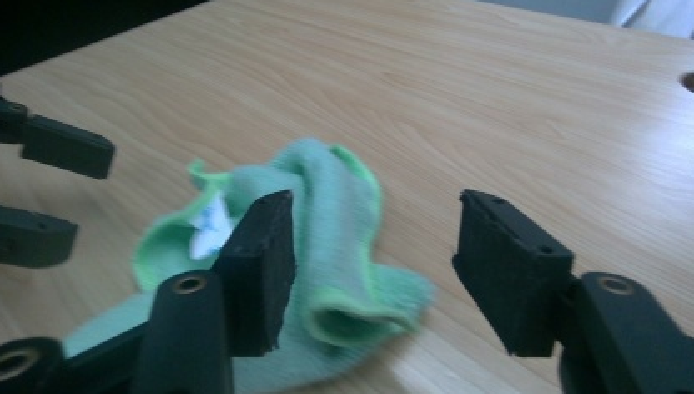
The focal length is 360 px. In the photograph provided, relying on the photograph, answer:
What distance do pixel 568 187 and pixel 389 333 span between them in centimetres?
14.3

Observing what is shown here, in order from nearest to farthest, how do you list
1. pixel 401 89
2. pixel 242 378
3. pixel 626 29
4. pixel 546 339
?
pixel 546 339, pixel 242 378, pixel 401 89, pixel 626 29

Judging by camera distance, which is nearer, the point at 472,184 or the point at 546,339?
the point at 546,339

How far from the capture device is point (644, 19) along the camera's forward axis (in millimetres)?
1751

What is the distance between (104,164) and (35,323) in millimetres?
87

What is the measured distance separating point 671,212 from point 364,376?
19.0 cm

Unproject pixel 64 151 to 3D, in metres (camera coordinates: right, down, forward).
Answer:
(-0.156, -0.025, 0.198)

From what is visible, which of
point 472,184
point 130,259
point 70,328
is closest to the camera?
point 70,328

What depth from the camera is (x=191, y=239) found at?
0.568 ft

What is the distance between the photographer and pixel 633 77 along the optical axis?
0.973ft

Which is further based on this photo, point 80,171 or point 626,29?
point 626,29

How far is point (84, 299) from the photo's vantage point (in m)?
0.183

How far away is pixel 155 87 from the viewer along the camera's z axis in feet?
1.103

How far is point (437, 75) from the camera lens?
0.316 metres

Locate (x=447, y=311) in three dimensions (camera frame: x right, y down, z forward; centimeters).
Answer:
(4.7, 5.3, 16.7)

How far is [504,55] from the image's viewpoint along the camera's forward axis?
0.336m

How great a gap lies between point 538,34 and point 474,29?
62 mm

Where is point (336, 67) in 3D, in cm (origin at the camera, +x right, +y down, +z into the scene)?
(-1.0, -12.1, 34.0)

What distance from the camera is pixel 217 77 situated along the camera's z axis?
0.341 metres

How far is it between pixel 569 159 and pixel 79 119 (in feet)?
1.252

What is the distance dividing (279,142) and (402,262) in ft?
0.435

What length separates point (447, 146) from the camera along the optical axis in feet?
0.819

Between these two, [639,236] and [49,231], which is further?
[639,236]
